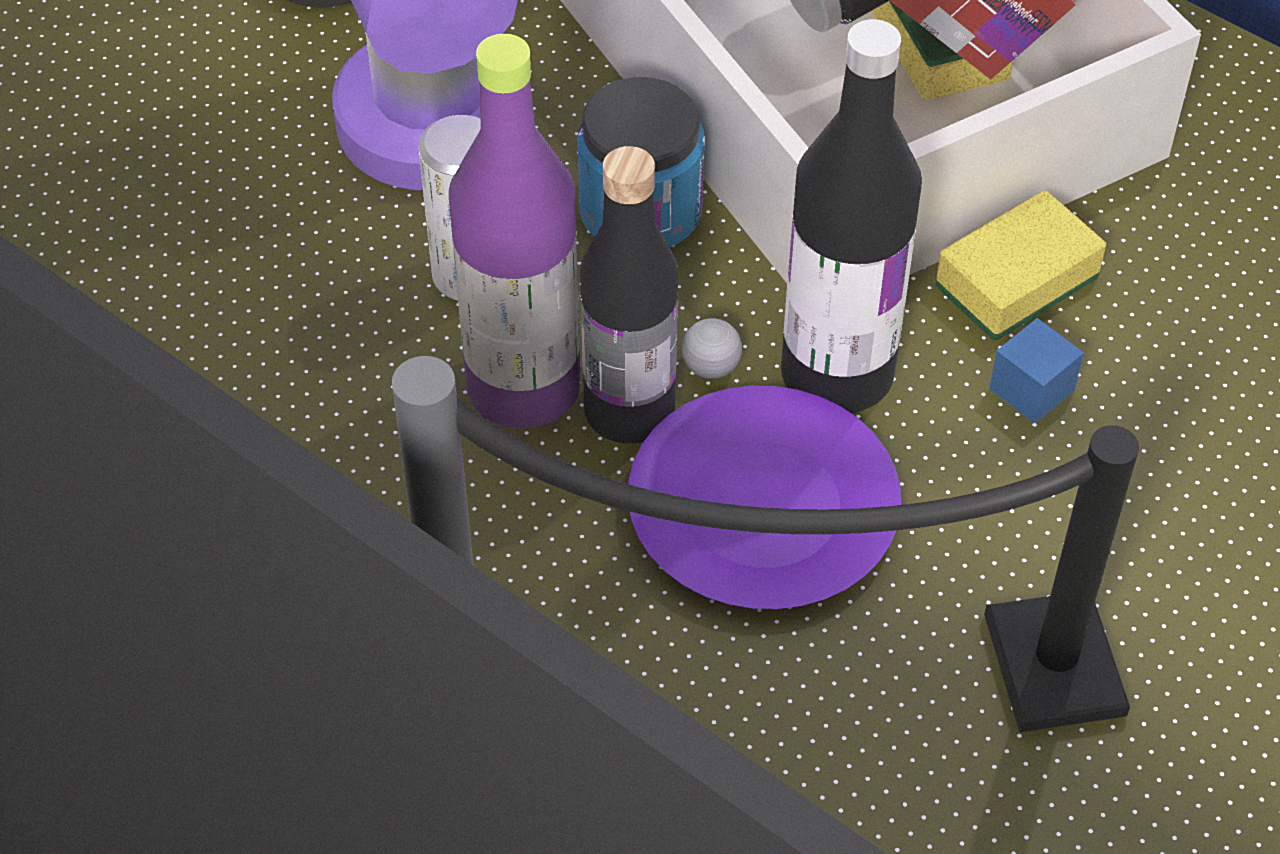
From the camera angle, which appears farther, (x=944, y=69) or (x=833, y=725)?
(x=944, y=69)

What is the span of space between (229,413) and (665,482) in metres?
0.514

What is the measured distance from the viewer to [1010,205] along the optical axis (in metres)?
1.624

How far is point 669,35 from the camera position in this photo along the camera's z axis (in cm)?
162.3

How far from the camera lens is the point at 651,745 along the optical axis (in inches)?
36.65

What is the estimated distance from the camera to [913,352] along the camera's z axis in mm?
1581

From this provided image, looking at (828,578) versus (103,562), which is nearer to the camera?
(103,562)

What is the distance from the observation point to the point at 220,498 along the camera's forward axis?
106.7 centimetres

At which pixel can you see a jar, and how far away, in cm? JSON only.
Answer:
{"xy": [652, 129], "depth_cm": 157.3}

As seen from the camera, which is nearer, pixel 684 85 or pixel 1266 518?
pixel 1266 518

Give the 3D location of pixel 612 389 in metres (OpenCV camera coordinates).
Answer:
(-0.017, -0.024, 1.492)

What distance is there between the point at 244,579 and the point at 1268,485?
0.714 metres

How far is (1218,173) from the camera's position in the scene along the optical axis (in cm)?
167.9

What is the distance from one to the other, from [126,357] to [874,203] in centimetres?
51.5

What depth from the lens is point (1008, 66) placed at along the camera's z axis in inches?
67.57

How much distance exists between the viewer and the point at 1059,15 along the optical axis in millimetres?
1658

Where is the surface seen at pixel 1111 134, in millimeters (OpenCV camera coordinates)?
(325, -202, 1626)

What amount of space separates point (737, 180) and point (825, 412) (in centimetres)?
19.0
